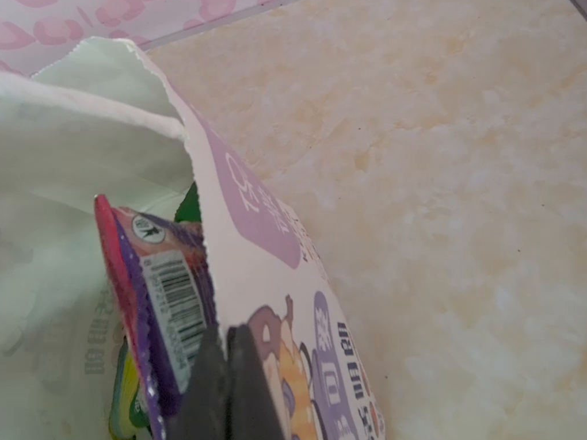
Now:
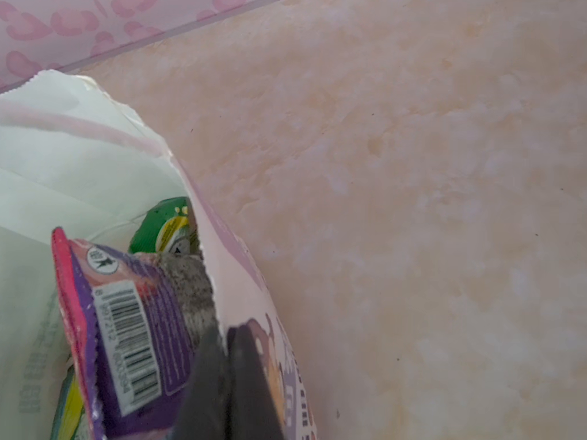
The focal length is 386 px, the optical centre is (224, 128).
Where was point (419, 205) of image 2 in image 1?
[405, 221]
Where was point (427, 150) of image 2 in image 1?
[413, 166]
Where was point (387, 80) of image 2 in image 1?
[373, 94]
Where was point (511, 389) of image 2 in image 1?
[496, 406]
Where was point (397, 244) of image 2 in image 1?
[384, 261]
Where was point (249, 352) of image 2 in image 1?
on the gripper
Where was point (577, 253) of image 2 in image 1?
[558, 269]
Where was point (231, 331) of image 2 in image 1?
on the gripper
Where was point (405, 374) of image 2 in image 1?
[393, 392]
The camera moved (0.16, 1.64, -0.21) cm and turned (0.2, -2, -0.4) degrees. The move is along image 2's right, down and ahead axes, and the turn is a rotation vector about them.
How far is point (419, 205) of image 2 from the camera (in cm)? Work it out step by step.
Same point in image 1: (405, 221)
Lens distortion: small, but non-square pixels can throw off triangulation
Depth by eye ≈ 34.0 cm
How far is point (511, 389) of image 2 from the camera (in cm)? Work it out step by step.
Same point in image 1: (496, 406)
Lens distortion: small, but non-square pixels can throw off triangulation
Depth by eye ≈ 25.9 cm
